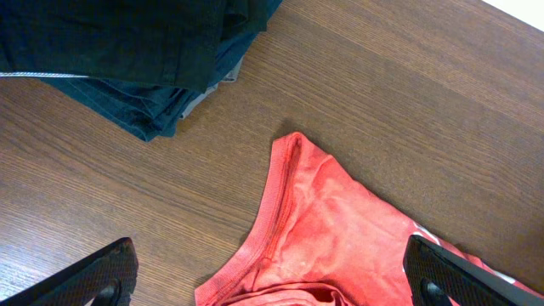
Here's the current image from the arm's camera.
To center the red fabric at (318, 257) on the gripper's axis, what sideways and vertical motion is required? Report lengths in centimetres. Shift 5.0cm right and 16.1cm down.
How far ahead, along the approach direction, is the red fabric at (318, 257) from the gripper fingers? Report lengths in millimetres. Approx. 149mm.
